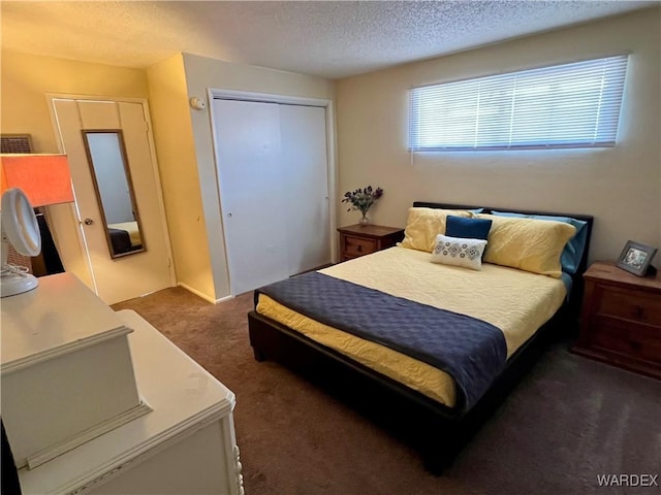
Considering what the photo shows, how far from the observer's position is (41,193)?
1.76 meters

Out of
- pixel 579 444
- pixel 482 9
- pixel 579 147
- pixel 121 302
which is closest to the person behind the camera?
pixel 579 444

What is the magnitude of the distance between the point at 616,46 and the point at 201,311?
395 centimetres

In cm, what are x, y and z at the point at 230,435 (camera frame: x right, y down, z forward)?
(-31, 58, 108)

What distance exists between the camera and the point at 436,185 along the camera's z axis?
3623 mm

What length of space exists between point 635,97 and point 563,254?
1.17 metres

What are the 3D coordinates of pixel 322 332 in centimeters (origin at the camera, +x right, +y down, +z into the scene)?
(-5, 50, 205)

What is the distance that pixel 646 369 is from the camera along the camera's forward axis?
225 centimetres

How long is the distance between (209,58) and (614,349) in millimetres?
3887

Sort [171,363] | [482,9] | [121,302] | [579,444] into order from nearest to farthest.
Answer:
1. [171,363]
2. [579,444]
3. [482,9]
4. [121,302]

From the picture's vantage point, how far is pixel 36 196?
173 cm

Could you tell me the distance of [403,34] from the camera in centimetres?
265

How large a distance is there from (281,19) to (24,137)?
93.2 inches

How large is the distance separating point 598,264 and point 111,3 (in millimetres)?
3579

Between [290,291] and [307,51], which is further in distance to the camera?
[307,51]

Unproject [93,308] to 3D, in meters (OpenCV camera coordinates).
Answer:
(-0.67, 0.17, 0.99)

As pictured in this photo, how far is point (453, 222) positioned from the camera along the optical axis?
3033mm

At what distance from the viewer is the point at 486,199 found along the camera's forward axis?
3285 mm

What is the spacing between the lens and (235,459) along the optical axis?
3.64 ft

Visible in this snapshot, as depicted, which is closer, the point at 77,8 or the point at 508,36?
the point at 77,8

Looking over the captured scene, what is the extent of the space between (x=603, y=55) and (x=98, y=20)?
3405mm

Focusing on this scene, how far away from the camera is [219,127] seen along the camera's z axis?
335 cm

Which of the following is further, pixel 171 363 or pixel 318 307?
pixel 318 307
